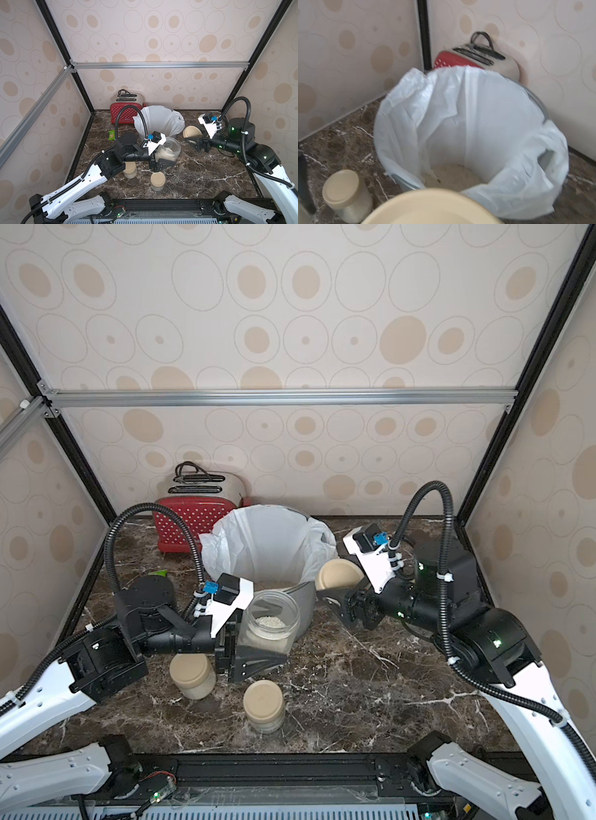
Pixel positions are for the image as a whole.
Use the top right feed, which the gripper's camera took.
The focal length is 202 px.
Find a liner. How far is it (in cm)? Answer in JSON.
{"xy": [472, 119], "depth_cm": 43.9}
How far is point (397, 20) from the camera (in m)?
0.795
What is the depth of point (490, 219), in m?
0.083
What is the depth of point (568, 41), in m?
0.510
